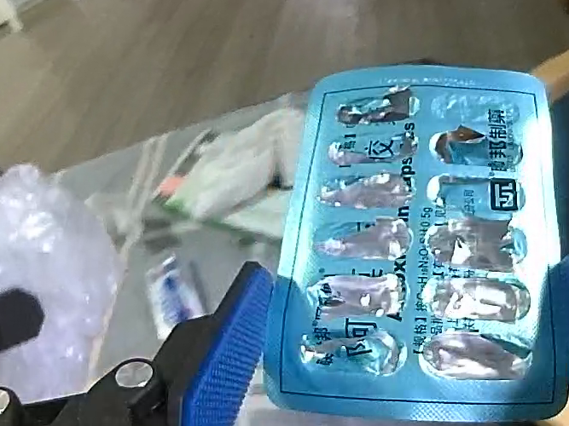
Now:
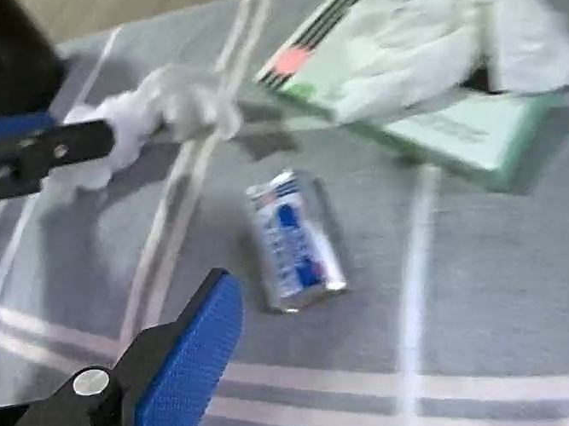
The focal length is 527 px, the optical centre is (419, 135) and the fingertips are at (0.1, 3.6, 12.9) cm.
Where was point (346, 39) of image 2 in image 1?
[203, 166]
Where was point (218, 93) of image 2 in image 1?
[129, 212]
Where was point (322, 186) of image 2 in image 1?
[194, 264]
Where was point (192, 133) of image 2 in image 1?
[115, 239]
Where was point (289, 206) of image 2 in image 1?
[172, 276]
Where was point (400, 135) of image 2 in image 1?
[234, 225]
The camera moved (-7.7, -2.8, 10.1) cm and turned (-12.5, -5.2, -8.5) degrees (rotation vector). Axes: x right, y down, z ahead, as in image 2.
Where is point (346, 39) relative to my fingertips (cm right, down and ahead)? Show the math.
Match in image 1: (203, 166)
Lens distortion: too large to triangulate
Estimated depth ≈ 23.9 cm
Right of the camera = (x − centre x) × depth / focal length = (346 − 419) × 23.9 / 527 = -3.3 cm
Down from the camera = (y − centre y) × depth / focal length = (39 − 135) × 23.9 / 527 = -4.4 cm
Offset = (right, down, depth) − fingertips = (-3.3, -4.4, 23.9) − (0.1, 3.6, 12.9) = (-3.4, -8.0, 11.0) cm
Between the fingers? no
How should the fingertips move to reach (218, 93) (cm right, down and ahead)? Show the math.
Match in image 1: (129, 212)
Lens distortion: too large to triangulate
Estimated depth ≈ 23.8 cm
Right of the camera ≈ -9.5 cm
Down from the camera ≈ -2.0 cm
Offset = (right, down, depth) − fingertips = (-9.5, -2.0, 23.8) − (0.1, 3.6, 12.9) = (-9.6, -5.6, 10.9) cm
Between the fingers? no
